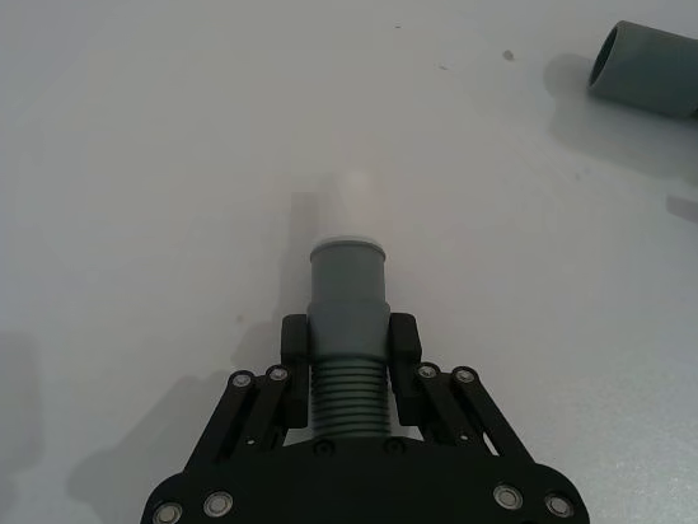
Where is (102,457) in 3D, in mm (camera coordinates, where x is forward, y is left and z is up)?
(145, 74, -58)

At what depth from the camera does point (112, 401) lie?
0.15m

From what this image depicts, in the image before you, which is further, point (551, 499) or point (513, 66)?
point (513, 66)

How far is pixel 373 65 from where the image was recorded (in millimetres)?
223

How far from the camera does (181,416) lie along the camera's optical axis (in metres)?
0.15

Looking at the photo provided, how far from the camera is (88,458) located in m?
0.14

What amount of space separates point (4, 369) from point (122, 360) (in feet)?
0.11

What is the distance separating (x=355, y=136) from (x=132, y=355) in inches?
4.68

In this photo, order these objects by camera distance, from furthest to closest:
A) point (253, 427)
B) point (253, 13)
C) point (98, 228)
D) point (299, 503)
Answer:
point (253, 13)
point (98, 228)
point (253, 427)
point (299, 503)

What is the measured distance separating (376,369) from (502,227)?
0.09m

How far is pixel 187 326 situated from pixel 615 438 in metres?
0.15

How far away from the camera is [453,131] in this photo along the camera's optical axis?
0.710 feet

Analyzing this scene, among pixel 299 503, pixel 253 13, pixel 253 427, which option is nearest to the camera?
pixel 299 503

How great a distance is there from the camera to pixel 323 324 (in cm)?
15.3

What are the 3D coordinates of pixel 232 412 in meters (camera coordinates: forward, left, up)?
(0.131, 0.031, -0.040)

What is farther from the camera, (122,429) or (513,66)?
(513,66)

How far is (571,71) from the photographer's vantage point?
24.3 centimetres

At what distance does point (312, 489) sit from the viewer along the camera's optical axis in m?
0.10

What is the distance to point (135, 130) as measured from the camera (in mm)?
189

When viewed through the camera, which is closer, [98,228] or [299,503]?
[299,503]

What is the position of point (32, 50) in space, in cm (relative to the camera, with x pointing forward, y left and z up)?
(19.4, 12.5, 8.4)

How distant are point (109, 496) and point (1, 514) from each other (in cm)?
2.9

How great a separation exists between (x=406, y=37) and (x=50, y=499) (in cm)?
22.6
